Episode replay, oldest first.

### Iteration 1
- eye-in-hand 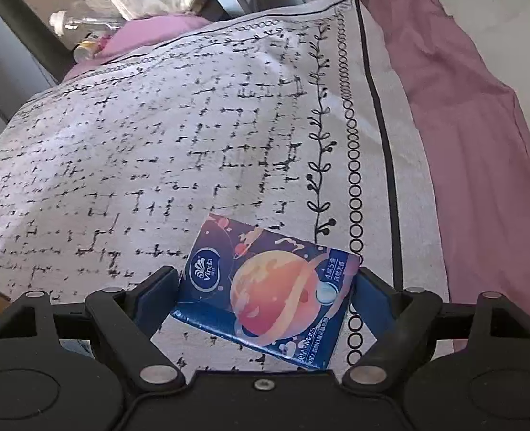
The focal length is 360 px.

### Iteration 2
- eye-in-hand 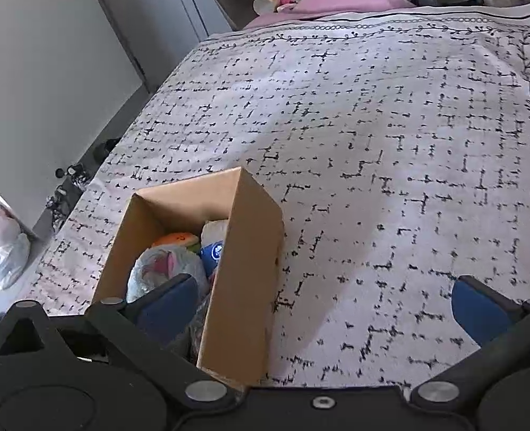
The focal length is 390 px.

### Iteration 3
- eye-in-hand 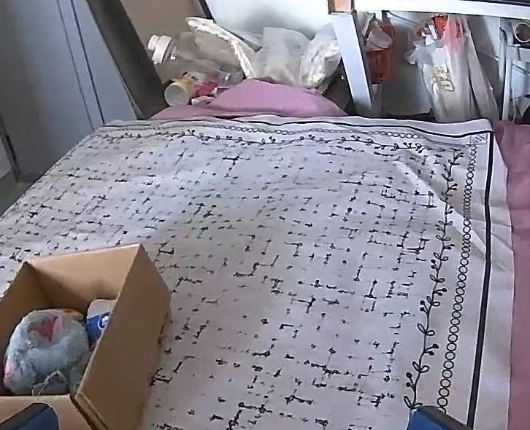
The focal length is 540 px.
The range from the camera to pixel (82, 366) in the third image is 47.1 cm.
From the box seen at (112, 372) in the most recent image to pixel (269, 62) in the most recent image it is 86.7 cm.
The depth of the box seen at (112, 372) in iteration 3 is 42.7 cm.
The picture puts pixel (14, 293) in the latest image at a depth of 53.3 cm.
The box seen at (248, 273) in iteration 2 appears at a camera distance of 33.7 cm.
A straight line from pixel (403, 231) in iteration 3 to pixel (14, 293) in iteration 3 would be 45.4 cm long.
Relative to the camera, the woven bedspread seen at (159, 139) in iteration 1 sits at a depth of 36.7 cm.
